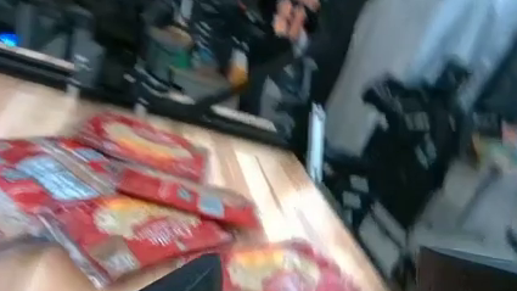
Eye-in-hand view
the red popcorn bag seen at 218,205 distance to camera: 47.5 centimetres
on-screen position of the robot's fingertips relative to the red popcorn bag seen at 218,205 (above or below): Below
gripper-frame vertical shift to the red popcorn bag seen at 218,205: Down: 11.4 centimetres
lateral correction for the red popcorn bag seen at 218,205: Left
